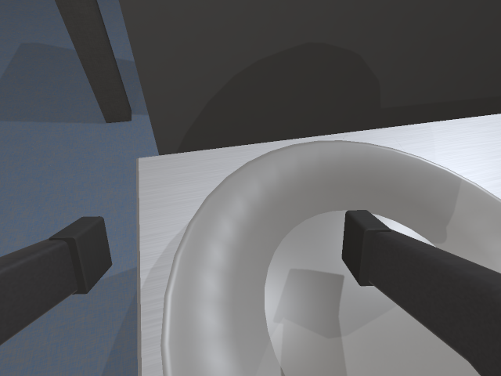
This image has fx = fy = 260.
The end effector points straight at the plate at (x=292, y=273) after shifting 1.2 inches to the right and 0.8 inches down.
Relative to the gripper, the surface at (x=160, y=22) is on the left.
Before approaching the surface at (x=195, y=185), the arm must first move 0.9 inches to the left and 0.5 inches up.
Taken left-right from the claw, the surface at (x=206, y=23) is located 1.5 inches to the left.
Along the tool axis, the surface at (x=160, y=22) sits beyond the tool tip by 9.3 inches.
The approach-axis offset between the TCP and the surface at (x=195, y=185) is 1.8 inches.
